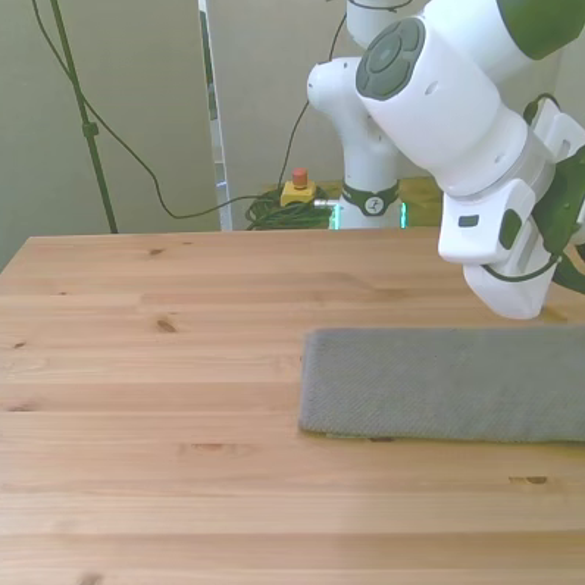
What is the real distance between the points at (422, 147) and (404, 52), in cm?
7.4
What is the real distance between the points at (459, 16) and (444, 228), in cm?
17.5
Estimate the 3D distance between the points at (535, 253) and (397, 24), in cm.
23.3
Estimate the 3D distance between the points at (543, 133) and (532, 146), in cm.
7.0
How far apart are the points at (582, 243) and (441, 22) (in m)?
0.258
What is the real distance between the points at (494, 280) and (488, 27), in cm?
20.4
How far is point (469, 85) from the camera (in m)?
0.434
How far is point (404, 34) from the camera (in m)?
0.433
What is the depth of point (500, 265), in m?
0.488
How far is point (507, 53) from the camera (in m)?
0.473
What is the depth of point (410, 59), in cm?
42.2
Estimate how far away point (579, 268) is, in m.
0.567
